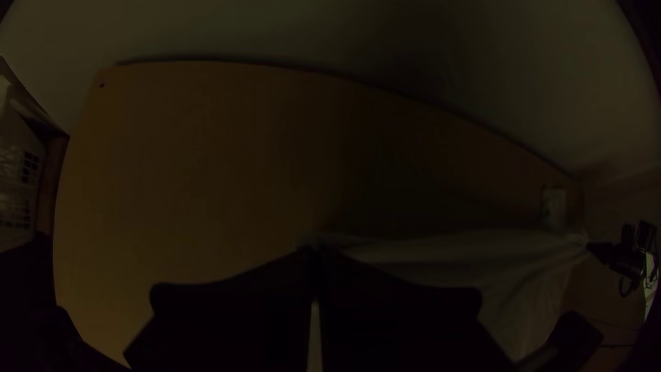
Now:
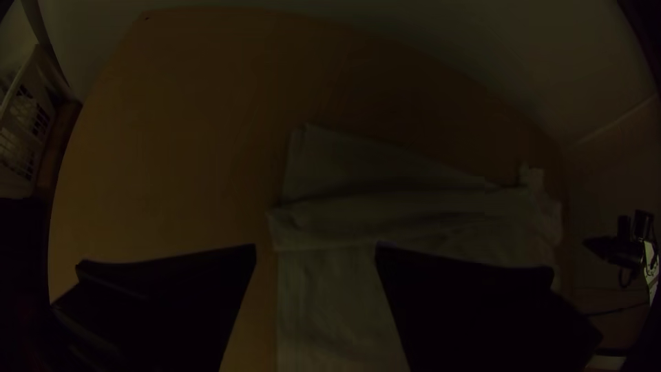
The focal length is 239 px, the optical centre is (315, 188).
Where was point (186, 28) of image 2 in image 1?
[148, 111]
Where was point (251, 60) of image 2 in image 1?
[245, 189]
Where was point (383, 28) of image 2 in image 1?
[434, 87]
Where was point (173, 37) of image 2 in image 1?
[131, 130]
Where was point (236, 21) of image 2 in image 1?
[219, 96]
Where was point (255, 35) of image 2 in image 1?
[249, 129]
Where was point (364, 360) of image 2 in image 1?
out of view
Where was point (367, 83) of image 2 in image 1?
[409, 210]
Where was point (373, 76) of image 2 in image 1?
[418, 195]
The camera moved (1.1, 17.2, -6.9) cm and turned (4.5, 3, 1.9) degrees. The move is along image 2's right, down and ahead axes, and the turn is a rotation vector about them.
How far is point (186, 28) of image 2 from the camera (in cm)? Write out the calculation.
Same point in image 1: (148, 111)
Lens distortion: too large to triangulate
Depth ≈ 24.2 cm
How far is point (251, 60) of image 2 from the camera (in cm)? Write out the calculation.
Same point in image 1: (245, 189)
Lens distortion: too large to triangulate
Depth ≈ 25.0 cm
